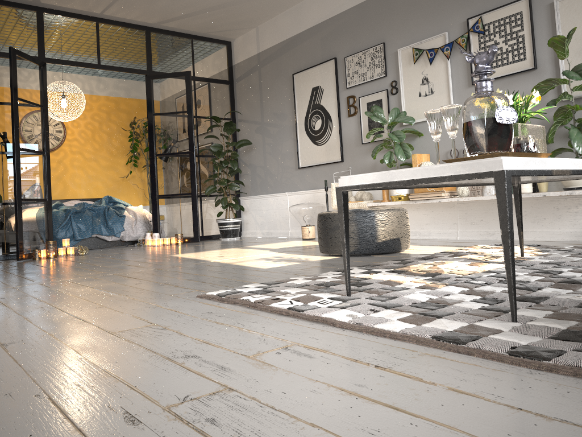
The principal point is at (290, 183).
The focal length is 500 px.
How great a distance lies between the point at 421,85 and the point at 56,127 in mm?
6383

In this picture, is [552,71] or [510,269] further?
[552,71]

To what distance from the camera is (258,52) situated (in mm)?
7181

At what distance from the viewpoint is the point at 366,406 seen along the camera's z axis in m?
0.98

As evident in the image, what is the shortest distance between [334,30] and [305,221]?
228 cm

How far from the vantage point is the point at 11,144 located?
5781 mm

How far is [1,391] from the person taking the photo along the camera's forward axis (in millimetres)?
1202

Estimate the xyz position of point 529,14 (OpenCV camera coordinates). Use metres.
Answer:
(1.95, -1.39, 4.12)

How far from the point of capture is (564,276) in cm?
220

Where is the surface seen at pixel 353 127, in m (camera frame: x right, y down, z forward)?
(0.71, -0.64, 5.74)

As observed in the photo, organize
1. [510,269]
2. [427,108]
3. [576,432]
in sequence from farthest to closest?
[427,108] > [510,269] > [576,432]

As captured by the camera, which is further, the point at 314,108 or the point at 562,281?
the point at 314,108

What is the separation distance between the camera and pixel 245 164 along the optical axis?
24.7 ft

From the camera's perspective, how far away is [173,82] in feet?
22.4

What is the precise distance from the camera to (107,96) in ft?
30.1

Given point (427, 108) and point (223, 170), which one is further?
point (223, 170)

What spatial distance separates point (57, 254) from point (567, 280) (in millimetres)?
5682

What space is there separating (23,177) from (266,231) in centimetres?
313

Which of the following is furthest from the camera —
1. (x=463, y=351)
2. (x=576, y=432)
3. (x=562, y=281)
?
(x=562, y=281)

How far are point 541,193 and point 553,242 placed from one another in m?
0.41

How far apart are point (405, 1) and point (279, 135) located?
247cm

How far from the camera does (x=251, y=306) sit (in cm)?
201

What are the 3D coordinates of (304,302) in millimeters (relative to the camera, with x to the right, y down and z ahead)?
(54, 459, 1952)
